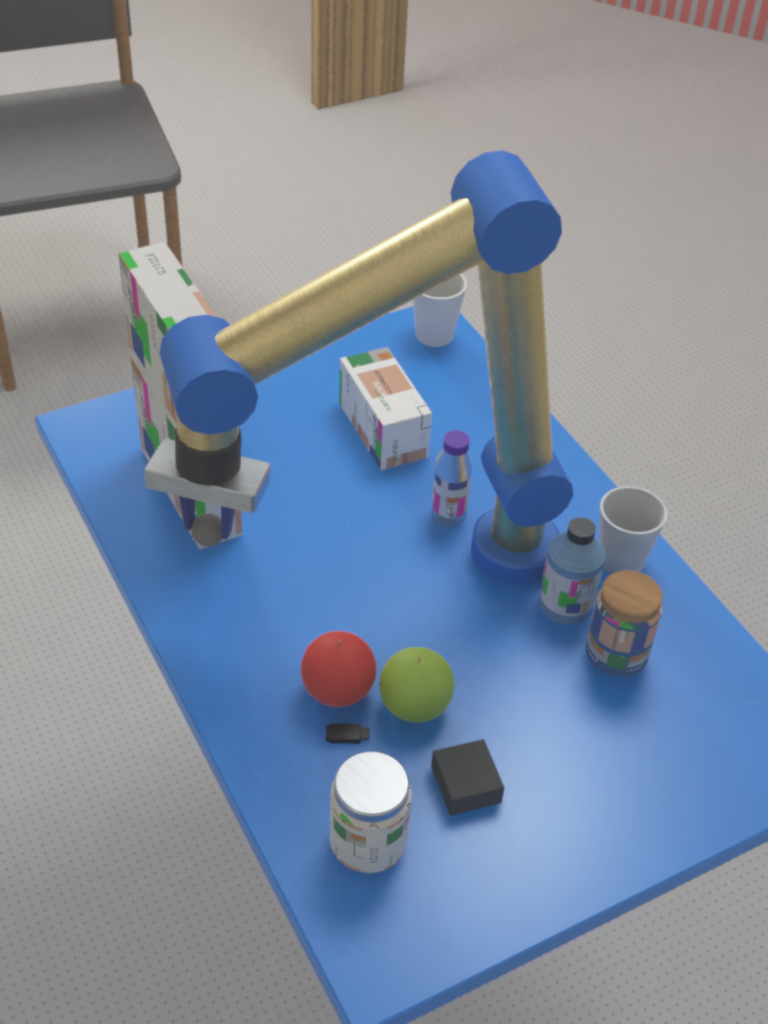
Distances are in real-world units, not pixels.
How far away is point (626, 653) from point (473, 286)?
6.269 feet

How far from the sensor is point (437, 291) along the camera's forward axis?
1883 millimetres

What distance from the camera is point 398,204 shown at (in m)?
3.467

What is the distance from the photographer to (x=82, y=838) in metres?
2.159

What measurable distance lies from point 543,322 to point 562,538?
26.4 centimetres

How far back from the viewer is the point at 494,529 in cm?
156.8

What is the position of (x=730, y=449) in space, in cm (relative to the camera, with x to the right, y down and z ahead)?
(73.3, -13.2, 286.6)

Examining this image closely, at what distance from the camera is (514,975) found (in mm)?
2028

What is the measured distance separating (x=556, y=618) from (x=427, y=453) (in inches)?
11.82

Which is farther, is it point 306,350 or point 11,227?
point 11,227

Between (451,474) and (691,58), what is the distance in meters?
2.960

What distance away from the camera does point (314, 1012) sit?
197.6 cm

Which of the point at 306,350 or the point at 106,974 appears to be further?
the point at 106,974

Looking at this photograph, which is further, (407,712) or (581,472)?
(581,472)

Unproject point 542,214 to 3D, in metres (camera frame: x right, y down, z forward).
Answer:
(0.142, -0.266, 1.212)

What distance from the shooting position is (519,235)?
4.005ft

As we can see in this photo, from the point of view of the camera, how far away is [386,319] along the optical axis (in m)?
1.920
